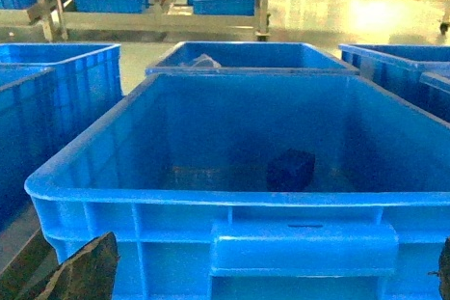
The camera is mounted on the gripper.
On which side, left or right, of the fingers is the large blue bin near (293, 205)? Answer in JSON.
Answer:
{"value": "right"}
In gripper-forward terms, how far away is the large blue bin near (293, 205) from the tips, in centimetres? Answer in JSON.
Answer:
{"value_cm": 9.6}
